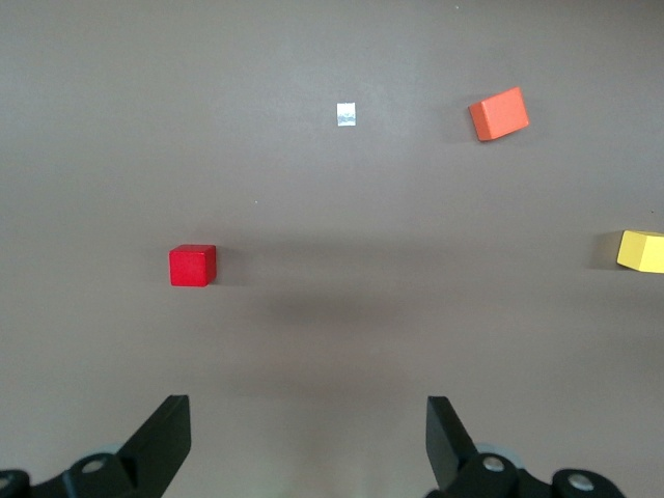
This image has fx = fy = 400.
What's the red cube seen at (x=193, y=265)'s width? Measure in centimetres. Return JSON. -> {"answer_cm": 6.1}
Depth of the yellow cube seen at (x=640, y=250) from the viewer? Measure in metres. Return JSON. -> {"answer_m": 0.543}
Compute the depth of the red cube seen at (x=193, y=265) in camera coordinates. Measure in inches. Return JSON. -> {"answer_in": 21.1}
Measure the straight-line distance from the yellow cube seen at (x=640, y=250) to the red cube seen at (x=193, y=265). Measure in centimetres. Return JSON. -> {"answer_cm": 60.6}
